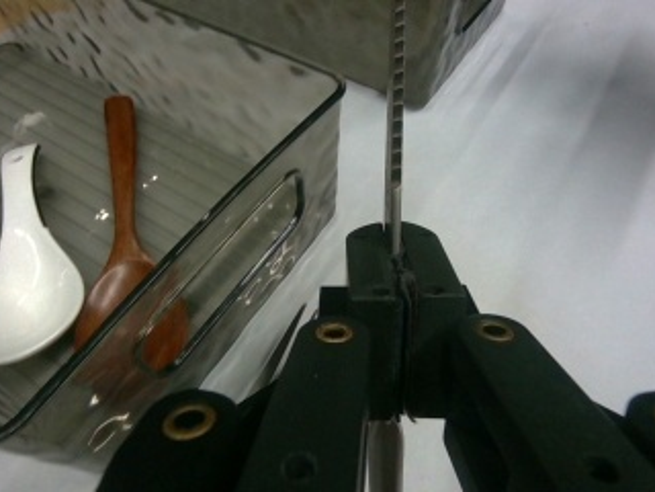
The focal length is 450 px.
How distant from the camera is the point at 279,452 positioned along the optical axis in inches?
1.99

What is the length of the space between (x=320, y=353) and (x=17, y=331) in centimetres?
15.2

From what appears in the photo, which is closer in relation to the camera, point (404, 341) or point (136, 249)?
point (404, 341)

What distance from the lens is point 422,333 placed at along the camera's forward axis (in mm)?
79

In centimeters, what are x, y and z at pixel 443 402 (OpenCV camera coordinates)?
(2.1, 2.9, 8.1)

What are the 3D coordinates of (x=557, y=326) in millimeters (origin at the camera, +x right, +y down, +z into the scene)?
(103, 36, 193)

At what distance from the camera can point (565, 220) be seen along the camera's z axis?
0.226 meters

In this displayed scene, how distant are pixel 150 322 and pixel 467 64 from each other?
0.875ft

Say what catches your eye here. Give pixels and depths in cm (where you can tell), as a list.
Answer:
- metal table knife [396, 132]
- white spoon [19, 281]: 18.5 cm
- wooden spoon [123, 247]: 19.7 cm

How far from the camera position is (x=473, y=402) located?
6.6 centimetres

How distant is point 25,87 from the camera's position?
0.276m

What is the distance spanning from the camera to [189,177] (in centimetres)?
23.8

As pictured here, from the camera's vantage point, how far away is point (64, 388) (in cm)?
10.7

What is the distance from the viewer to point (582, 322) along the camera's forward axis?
0.637ft

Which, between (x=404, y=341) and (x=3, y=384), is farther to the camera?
(x=3, y=384)

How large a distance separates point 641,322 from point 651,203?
0.076m

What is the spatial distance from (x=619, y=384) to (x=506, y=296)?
0.057 metres

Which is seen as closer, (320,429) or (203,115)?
(320,429)
